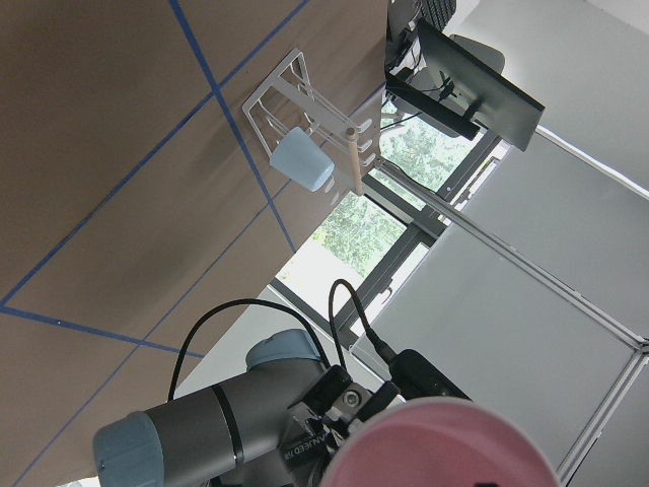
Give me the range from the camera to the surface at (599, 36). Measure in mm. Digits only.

2057

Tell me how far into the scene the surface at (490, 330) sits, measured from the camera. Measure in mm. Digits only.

2376

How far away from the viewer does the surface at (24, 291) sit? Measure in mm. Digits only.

605

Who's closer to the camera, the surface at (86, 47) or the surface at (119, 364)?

surface at (86, 47)

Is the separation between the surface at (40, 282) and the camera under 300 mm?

Nope

